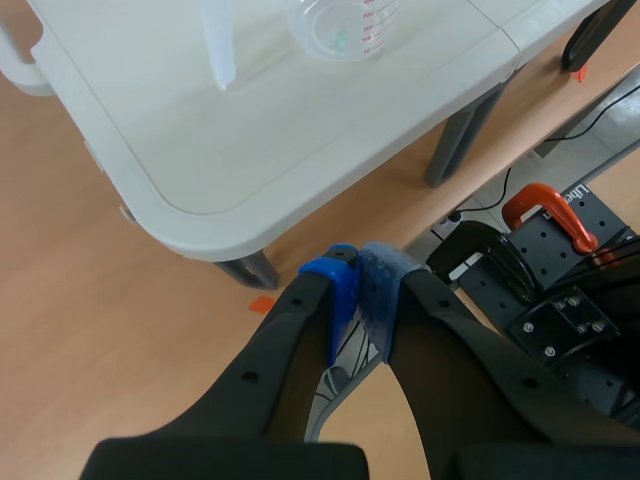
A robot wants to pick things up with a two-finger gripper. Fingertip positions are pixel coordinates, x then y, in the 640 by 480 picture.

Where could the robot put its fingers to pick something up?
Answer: [[547, 221], [573, 205]]

